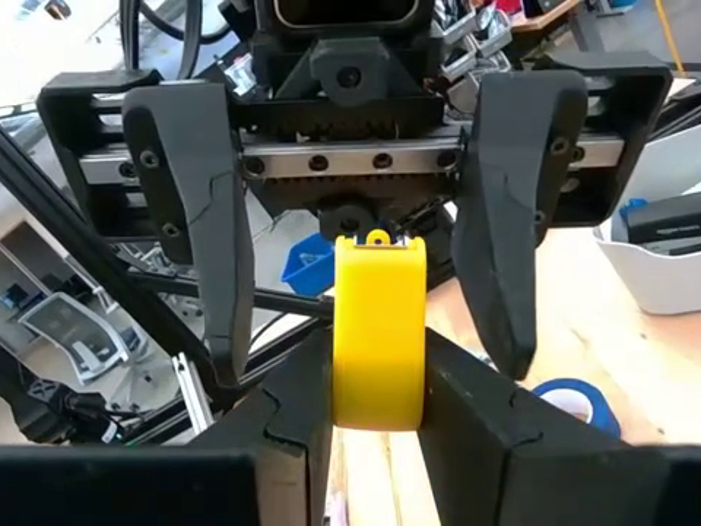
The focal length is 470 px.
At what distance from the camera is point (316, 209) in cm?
17.1

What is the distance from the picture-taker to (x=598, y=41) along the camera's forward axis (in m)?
2.230

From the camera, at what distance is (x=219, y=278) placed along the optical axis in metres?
0.100

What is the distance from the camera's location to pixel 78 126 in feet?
0.468

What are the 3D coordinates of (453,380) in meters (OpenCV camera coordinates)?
(0.017, 0.019, 0.079)

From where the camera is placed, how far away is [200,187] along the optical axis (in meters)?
0.115

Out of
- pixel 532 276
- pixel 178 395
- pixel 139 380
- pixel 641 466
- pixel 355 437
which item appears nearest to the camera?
pixel 641 466

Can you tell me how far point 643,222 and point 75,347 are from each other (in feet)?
12.391

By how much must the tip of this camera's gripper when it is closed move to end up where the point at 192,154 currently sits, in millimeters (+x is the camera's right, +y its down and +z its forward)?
(-45, -47, 11)

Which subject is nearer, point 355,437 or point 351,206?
point 351,206

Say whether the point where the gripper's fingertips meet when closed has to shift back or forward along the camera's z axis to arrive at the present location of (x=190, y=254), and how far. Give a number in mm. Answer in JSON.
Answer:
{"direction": "forward", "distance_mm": 43}

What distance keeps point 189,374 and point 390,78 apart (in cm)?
56.5

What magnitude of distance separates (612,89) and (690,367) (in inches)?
10.49

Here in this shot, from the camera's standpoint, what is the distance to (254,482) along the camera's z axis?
0.115 feet

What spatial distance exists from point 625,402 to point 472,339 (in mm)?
164

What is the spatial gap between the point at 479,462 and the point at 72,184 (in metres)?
0.144

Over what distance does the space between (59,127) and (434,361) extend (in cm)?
12.8

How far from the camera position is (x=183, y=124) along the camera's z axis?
0.122 m

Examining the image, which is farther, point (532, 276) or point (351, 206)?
point (351, 206)

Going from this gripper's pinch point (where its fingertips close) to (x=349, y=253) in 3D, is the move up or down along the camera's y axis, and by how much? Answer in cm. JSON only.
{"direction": "up", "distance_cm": 2.1}

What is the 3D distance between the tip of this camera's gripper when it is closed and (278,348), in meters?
0.593

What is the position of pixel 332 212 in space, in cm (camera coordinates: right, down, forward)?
(-0.7, -1.8, 16.7)

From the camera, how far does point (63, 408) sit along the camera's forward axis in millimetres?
654

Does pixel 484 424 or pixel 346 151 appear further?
pixel 346 151

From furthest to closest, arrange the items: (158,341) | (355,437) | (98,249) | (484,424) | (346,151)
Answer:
(158,341) > (98,249) > (355,437) > (346,151) > (484,424)

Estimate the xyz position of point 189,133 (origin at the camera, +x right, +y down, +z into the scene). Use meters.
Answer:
(-0.042, -0.034, 0.122)

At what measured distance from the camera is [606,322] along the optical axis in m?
0.404
